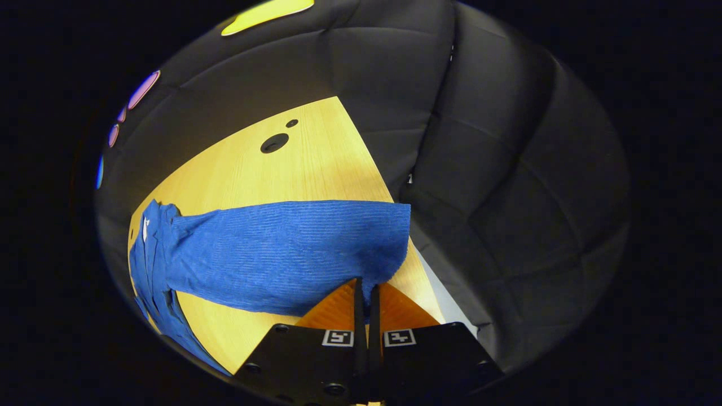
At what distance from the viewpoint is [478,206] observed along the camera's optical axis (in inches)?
19.39

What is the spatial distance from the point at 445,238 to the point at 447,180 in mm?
263

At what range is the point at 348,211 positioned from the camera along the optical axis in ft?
0.62

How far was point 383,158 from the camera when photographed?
1.883ft

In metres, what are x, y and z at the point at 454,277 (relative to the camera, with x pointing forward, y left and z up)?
(0.606, -0.370, -0.316)

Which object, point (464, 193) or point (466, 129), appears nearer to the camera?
point (466, 129)

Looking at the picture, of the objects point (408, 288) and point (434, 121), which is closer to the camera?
point (408, 288)

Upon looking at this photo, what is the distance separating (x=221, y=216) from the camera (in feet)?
0.66

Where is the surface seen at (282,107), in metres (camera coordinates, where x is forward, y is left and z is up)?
(0.339, 0.189, 0.271)

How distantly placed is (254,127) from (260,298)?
15.94 inches

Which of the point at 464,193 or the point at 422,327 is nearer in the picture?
the point at 422,327

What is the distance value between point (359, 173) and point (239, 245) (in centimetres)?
18.3

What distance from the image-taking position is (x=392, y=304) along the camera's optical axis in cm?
10.3

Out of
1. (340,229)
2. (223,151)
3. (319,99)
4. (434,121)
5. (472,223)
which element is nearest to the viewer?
(340,229)

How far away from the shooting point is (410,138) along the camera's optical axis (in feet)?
1.72

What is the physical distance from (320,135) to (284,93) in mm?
189

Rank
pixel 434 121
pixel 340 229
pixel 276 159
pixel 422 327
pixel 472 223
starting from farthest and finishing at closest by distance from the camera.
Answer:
pixel 472 223 > pixel 434 121 > pixel 276 159 > pixel 340 229 > pixel 422 327

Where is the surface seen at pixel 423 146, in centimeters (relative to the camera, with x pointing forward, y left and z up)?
(53.8, -20.0, 22.7)

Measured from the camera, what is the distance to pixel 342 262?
0.16 metres

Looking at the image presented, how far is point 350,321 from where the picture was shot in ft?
0.27

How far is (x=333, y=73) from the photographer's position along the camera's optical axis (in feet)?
0.95

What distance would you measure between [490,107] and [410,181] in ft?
1.46

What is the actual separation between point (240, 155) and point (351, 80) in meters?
0.31
